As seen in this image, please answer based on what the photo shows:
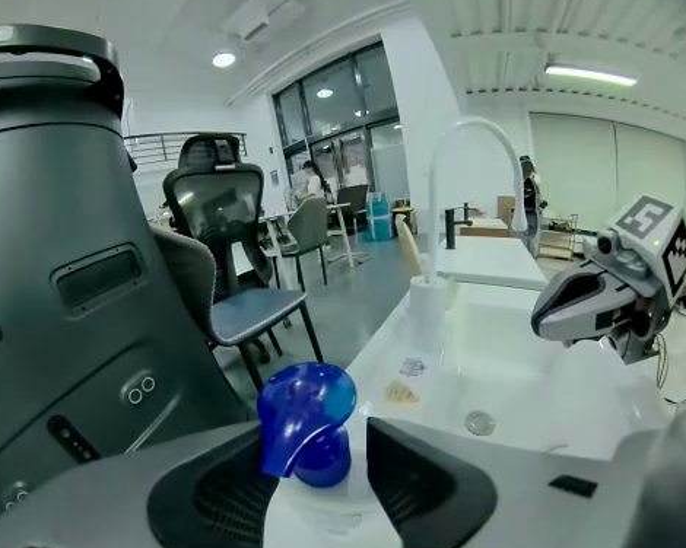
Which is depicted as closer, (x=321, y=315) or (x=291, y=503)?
(x=291, y=503)

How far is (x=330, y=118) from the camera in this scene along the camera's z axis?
5.26 m

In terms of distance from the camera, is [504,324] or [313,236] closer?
[504,324]

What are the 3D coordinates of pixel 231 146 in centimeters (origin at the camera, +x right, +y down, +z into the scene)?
(-51.4, -63.4, 93.1)

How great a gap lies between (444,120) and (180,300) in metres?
4.75

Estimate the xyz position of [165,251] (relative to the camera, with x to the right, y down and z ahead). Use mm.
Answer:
(-394, -65, 409)

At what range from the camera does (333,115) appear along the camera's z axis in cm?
518.9

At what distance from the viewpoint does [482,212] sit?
3.32m

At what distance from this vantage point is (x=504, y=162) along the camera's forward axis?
292.9 cm

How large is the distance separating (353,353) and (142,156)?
6342mm

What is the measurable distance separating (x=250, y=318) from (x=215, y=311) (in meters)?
0.23

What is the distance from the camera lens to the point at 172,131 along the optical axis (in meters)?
4.23

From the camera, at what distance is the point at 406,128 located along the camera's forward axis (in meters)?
3.94

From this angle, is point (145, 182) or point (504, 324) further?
point (145, 182)

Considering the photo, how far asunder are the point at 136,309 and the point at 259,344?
3.318 ft

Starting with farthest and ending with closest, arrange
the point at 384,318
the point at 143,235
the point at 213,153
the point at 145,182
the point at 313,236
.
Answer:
the point at 145,182 → the point at 313,236 → the point at 384,318 → the point at 213,153 → the point at 143,235

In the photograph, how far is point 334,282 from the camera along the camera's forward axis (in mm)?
2293

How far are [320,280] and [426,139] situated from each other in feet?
11.34

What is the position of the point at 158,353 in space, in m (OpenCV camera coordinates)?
(-0.274, 0.110, 0.247)

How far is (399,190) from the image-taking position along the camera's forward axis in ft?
16.32

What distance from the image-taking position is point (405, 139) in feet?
13.20

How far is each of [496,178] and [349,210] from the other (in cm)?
241.7

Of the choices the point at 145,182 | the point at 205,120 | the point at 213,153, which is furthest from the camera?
the point at 205,120
